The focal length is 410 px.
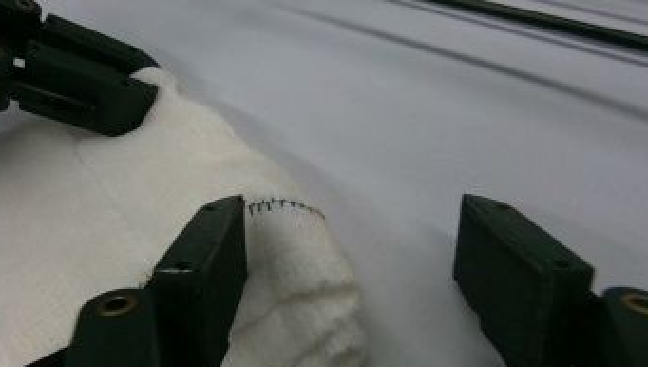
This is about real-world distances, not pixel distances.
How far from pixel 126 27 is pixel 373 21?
128 millimetres

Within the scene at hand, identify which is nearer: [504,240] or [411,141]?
[504,240]

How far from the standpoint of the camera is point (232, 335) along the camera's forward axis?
0.08 m

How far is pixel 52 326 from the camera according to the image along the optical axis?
9.2 cm

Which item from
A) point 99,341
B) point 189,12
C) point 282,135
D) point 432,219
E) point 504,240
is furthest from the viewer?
point 189,12

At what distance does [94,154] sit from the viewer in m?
0.14

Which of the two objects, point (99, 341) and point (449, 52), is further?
point (449, 52)

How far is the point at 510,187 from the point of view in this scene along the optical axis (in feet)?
0.41

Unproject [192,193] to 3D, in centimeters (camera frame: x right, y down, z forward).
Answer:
(-3.3, 0.2, 10.2)

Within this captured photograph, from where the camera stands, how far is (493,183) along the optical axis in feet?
0.41

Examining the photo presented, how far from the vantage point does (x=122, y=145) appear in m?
0.14

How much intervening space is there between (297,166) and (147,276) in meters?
0.07

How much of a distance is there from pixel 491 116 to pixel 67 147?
5.84 inches

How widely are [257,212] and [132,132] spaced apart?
2.94 inches

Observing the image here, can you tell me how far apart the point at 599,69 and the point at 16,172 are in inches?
8.03

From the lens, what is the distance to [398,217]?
125 millimetres

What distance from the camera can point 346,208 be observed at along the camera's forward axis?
13.0 centimetres

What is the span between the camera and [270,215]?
0.09 meters

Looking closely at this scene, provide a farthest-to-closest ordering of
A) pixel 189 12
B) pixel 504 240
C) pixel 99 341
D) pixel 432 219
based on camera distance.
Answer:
1. pixel 189 12
2. pixel 432 219
3. pixel 504 240
4. pixel 99 341

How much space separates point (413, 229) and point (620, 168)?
62mm

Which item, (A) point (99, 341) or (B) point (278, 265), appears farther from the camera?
(B) point (278, 265)

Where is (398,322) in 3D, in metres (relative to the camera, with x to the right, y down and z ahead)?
(0.020, 0.037, 0.109)

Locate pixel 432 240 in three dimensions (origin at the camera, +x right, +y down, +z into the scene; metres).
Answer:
(0.031, 0.017, 0.119)
